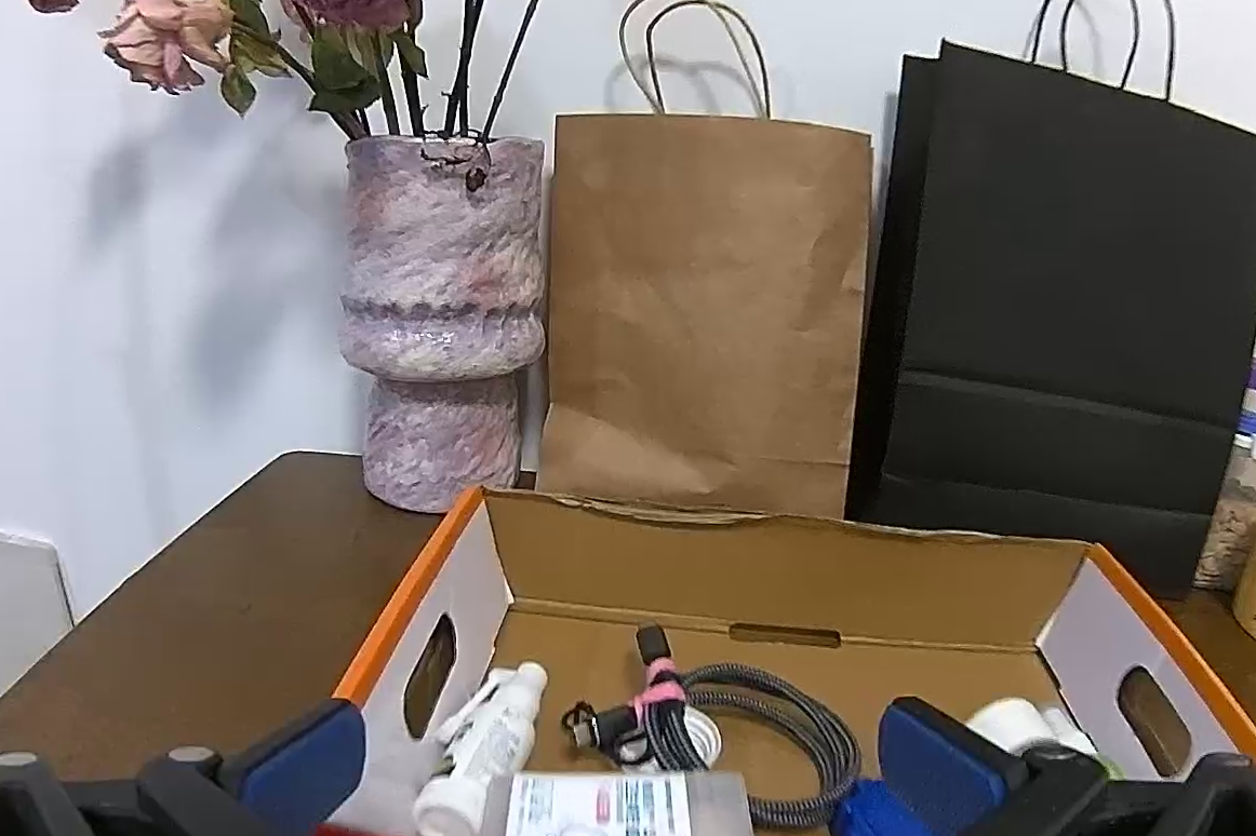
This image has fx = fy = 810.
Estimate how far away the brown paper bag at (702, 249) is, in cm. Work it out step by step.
Real span ≈ 20.3 cm
Opposite edges: (550, 239), (864, 261)
Span in pixels = √((864 - 550)² + (261 - 239)²) = 315 px
Depth = focal length · real span / span in pixels = 810 · 20.3 / 315 = 52.2 cm
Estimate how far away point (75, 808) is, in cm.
7.1
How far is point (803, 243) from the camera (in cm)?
47.4
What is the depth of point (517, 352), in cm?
48.9
